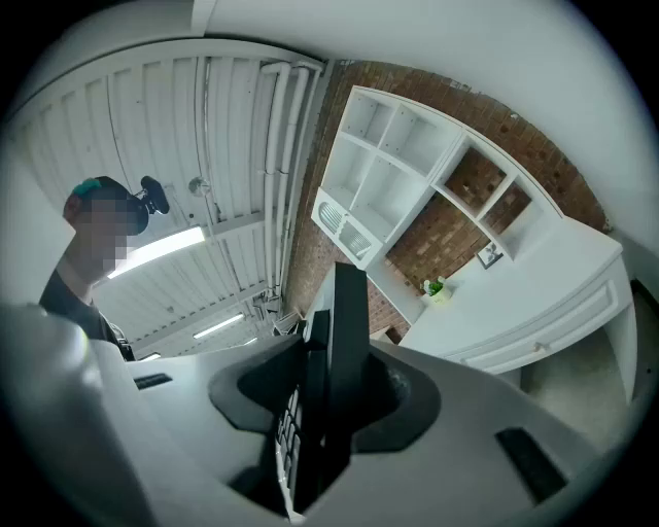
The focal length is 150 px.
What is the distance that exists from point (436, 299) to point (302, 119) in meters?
1.826

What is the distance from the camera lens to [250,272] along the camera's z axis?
3.028 metres

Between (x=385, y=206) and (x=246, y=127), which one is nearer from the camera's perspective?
(x=385, y=206)

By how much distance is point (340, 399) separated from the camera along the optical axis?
60 millimetres

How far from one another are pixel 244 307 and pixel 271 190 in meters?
3.425

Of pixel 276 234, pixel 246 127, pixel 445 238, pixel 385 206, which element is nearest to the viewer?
pixel 445 238

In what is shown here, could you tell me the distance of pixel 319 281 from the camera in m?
2.323

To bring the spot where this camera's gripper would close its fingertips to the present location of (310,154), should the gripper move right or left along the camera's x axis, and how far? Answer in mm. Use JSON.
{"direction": "left", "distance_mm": 188}

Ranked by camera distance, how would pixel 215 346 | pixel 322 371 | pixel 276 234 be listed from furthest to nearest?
pixel 215 346 → pixel 276 234 → pixel 322 371

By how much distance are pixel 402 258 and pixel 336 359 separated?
1244mm

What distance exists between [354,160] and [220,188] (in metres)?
1.523

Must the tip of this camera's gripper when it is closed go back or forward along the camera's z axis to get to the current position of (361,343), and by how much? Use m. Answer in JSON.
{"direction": "back", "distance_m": 0.027}

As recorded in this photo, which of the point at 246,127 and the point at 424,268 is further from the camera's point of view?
the point at 246,127

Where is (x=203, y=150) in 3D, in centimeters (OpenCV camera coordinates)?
(-120.4, -106.4, 106.5)

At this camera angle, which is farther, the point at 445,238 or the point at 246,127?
the point at 246,127

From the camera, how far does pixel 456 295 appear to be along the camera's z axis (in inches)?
29.13

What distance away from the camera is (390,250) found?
1222mm

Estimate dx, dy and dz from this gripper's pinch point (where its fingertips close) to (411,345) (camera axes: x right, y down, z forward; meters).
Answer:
(0.445, 0.393, 0.601)

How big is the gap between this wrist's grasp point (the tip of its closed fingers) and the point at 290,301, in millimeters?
3973

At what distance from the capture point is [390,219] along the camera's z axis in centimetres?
105.0

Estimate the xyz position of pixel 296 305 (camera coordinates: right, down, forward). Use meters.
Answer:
(-0.783, 1.064, 3.635)

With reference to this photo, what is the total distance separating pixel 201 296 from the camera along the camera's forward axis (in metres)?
2.529

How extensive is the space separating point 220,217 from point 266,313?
10.280 feet

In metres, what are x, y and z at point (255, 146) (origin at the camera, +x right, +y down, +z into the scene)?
(-0.800, -1.263, 1.397)

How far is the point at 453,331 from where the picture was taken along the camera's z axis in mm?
505

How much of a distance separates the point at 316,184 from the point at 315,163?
231 millimetres

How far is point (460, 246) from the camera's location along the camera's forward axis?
2.635 feet
